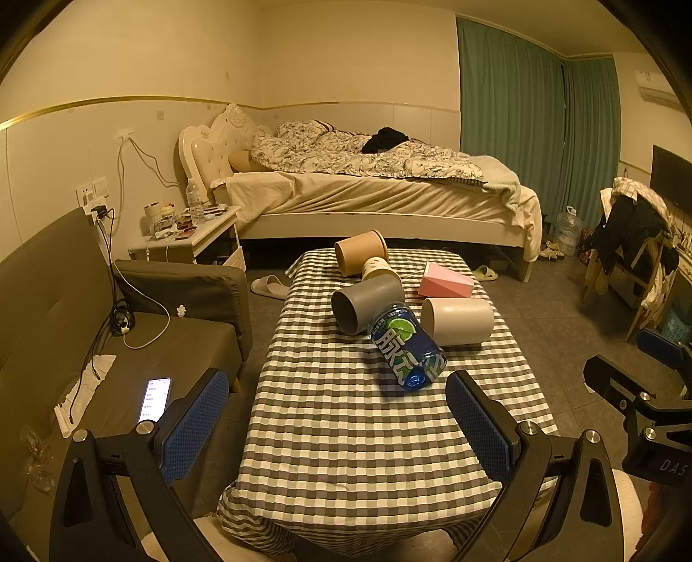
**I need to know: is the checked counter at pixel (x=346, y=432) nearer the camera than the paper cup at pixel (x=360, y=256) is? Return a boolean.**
True

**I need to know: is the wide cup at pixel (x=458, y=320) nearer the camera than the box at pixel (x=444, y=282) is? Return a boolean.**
True

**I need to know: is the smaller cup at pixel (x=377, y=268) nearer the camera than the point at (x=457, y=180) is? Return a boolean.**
True

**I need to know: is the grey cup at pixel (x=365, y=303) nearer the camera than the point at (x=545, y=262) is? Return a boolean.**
True

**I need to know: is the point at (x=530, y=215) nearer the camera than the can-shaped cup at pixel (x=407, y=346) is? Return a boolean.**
False

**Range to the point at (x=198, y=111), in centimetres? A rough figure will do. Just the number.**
123

